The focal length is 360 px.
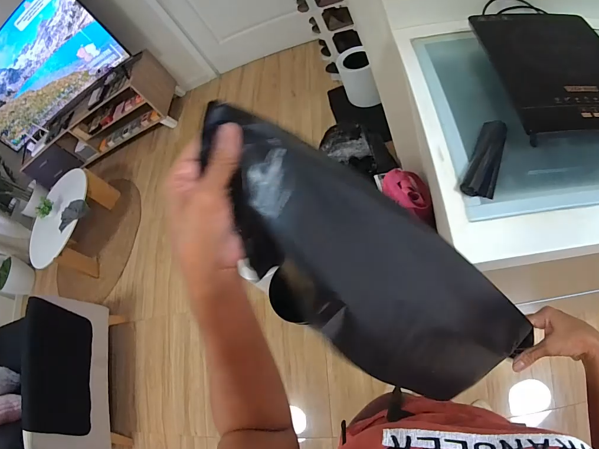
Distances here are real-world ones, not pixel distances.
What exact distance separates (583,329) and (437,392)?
0.202m

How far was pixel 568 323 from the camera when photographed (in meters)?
0.340

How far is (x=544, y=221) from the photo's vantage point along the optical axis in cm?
42.7

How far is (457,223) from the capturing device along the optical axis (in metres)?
0.491

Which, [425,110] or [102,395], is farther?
[102,395]

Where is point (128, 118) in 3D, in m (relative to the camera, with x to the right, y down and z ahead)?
(-1.194, -0.787, 2.274)

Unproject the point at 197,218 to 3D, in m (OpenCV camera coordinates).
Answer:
(-0.069, -0.005, 0.241)

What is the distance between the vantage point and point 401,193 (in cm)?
105.2

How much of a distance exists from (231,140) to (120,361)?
1923 mm

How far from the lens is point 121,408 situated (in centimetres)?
163.9

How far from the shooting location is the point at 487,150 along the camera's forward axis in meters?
0.502

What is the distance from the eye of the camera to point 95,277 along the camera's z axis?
6.680ft

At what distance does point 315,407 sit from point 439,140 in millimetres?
1157

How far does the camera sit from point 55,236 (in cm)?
180.7

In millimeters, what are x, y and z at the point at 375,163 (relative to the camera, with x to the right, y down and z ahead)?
(288, -242, 1388)

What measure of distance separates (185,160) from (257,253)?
0.296 feet

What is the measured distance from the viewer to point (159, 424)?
4.857 ft

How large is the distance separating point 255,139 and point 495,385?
1.228 meters

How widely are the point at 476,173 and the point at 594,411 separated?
37.4cm
